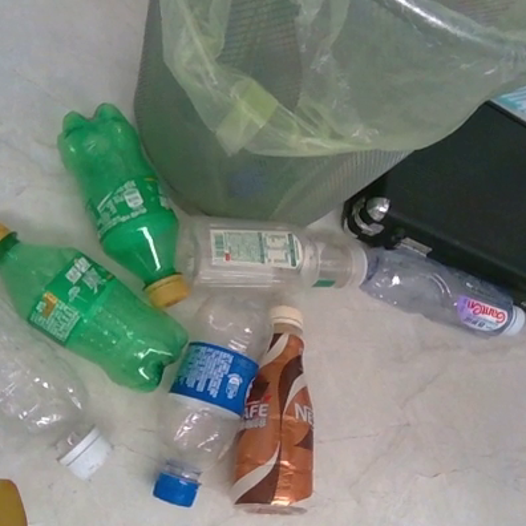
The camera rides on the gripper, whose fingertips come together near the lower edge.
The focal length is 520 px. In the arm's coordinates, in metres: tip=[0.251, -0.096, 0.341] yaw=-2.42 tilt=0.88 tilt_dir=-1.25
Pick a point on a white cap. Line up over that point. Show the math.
White cap: pixel (90, 453)
Going straight down, the gripper lands at: (87, 497)
Error right in the picture ≈ -0.005 m
Error up in the picture ≈ 0.027 m
Picture right, in the arm's axes = (cos(yaw), sin(yaw)) = (cos(-2.42), sin(-2.42)) = (-0.751, -0.661)
Picture up, in the arm's axes = (-sin(yaw), cos(yaw)) = (0.661, -0.751)
Move = error right × picture right + error up × picture up = -0.005 × (-0.751, -0.661) + 0.027 × (0.661, -0.751) = (0.022, -0.017) m
Target = tip + move = (0.251, -0.096) + (0.022, -0.017) = (0.273, -0.113) m
Length of the move = √(0.022² + (-0.017)²) = 0.028 m
Already lined up (within 0.02 m)? 0.028 ≥ 0.02, so no
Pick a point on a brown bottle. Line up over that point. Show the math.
Brown bottle: pixel (274, 474)
Going straight down, the gripper lands at: (87, 497)
Error right in the picture ≈ 0.116 m
Error up in the picture ≈ 0.014 m
Picture right, in the arm's axes = (cos(yaw), sin(yaw)) = (cos(-2.42), sin(-2.42)) = (-0.751, -0.661)
Picture up, in the arm's axes = (-sin(yaw), cos(yaw)) = (0.661, -0.751)
Move = error right × picture right + error up × picture up = 0.116 × (-0.751, -0.661) + 0.014 × (0.661, -0.751) = (-0.078, -0.087) m
Target = tip + move = (0.251, -0.096) + (-0.078, -0.087) = (0.173, -0.183) m
Length of the move = √((-0.078)² + (-0.087)²) = 0.117 m
Already lined up (within 0.02 m)? 0.117 ≥ 0.02, so no
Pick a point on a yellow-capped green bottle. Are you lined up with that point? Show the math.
Yellow-capped green bottle: pixel (67, 295)
Going straight down, the gripper lands at: (87, 497)
Error right in the picture ≈ -0.033 m
Error up in the picture ≈ 0.126 m
Picture right, in the arm's axes = (cos(yaw), sin(yaw)) = (cos(-2.42), sin(-2.42)) = (-0.751, -0.661)
Picture up, in the arm's axes = (-sin(yaw), cos(yaw)) = (0.661, -0.751)
Move = error right × picture right + error up × picture up = -0.033 × (-0.751, -0.661) + 0.126 × (0.661, -0.751) = (0.108, -0.073) m
Target = tip + move = (0.251, -0.096) + (0.108, -0.073) = (0.359, -0.169) m
Length of the move = √(0.108² + (-0.073)²) = 0.130 m
Lined up (within 0.02 m)? 0.130 ≥ 0.02, so no
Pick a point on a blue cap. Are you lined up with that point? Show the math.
Blue cap: pixel (175, 490)
Going straight down, the gripper lands at: (87, 497)
Error right in the picture ≈ 0.054 m
Error up in the picture ≈ 0.004 m
Picture right, in the arm's axes = (cos(yaw), sin(yaw)) = (cos(-2.42), sin(-2.42)) = (-0.751, -0.661)
Picture up, in the arm's axes = (-sin(yaw), cos(yaw)) = (0.661, -0.751)
Move = error right × picture right + error up × picture up = 0.054 × (-0.751, -0.661) + 0.004 × (0.661, -0.751) = (-0.038, -0.039) m
Target = tip + move = (0.251, -0.096) + (-0.038, -0.039) = (0.213, -0.135) m
Length of the move = √((-0.038)² + (-0.039)²) = 0.054 m
Lined up (within 0.02 m)? 0.054 ≥ 0.02, so no
